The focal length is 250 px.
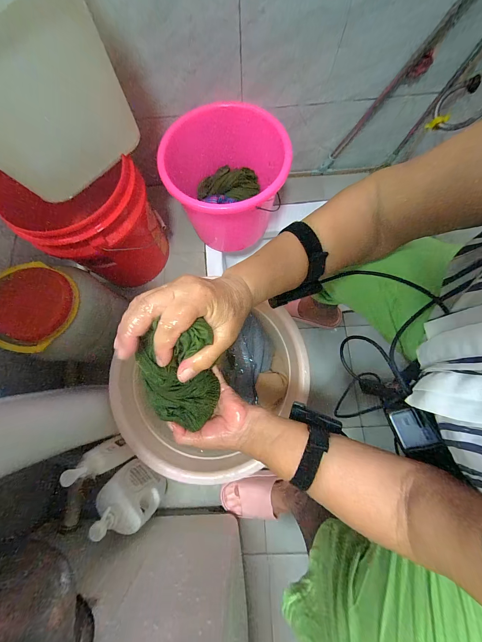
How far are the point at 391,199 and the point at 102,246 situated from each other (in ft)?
1.90

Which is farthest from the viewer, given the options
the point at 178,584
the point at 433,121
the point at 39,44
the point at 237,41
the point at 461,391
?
the point at 433,121

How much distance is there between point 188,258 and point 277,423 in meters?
0.69

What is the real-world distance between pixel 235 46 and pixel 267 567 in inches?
50.27

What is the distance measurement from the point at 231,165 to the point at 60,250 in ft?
1.84

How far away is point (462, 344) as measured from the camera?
0.775 ft

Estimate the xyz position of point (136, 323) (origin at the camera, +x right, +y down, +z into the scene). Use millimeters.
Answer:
(-93, 1, 219)

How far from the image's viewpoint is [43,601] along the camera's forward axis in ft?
1.07

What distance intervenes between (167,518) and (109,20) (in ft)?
3.65

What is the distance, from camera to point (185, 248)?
2.919 feet

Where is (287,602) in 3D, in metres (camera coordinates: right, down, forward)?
(0.070, 0.430, 0.412)

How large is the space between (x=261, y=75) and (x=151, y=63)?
27.3 centimetres

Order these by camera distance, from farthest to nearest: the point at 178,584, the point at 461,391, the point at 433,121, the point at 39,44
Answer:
the point at 433,121, the point at 178,584, the point at 39,44, the point at 461,391

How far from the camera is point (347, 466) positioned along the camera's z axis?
296 mm

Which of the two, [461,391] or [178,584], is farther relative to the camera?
[178,584]

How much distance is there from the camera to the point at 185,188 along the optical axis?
834mm

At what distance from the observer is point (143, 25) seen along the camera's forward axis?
482 mm

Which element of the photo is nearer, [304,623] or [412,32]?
[304,623]

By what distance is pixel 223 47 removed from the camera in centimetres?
53.9

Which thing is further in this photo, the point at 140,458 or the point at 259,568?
the point at 259,568

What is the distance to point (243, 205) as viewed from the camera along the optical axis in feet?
1.97

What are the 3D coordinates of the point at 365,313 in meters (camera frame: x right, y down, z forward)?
(0.216, -0.015, 0.440)

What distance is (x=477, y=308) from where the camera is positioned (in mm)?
231
